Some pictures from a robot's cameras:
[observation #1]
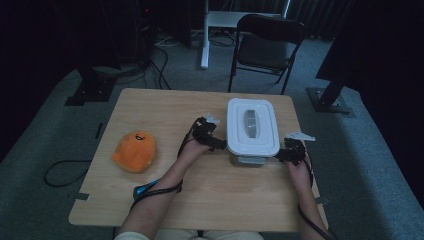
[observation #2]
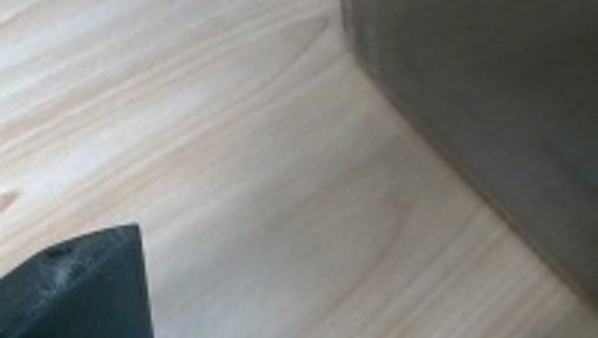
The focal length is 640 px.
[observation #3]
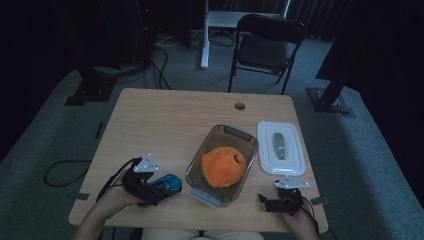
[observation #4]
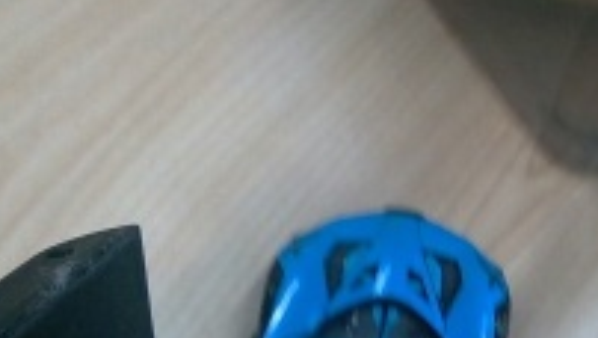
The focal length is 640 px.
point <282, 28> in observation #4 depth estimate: 24.7 centimeters
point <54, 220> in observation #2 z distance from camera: 16.4 centimeters
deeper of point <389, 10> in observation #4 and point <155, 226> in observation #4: point <389, 10> in observation #4
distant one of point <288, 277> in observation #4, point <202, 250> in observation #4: point <202, 250> in observation #4
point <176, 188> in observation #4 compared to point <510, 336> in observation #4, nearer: point <510, 336> in observation #4
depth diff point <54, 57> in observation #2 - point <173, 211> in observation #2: 3.0 centimeters
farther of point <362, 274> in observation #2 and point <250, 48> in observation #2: point <250, 48> in observation #2
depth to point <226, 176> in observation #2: 17.0 centimeters
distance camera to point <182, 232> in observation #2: 16.1 centimeters
